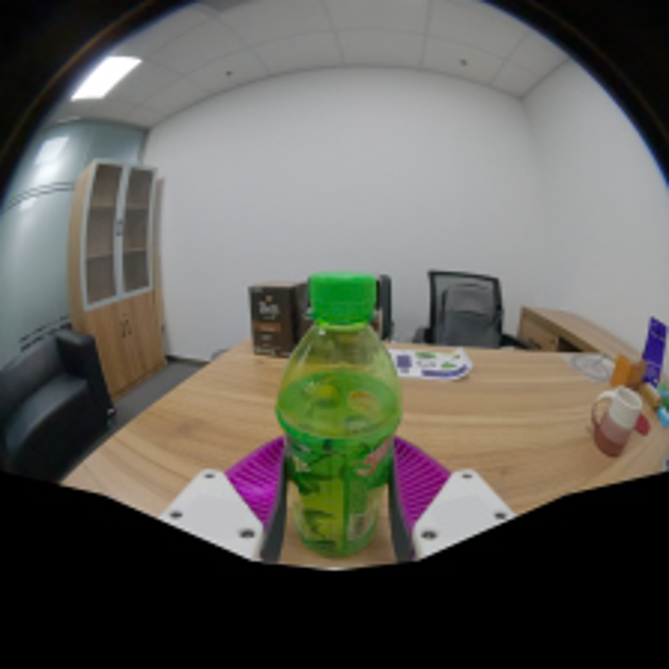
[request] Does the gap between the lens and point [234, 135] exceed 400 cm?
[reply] no
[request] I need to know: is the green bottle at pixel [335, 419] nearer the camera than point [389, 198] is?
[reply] yes
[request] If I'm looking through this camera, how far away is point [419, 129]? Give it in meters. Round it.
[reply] about 1.27 m
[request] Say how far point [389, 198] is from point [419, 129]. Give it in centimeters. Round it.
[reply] about 59 cm
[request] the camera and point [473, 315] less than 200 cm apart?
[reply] yes
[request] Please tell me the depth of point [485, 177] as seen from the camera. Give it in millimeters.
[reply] about 1284 mm
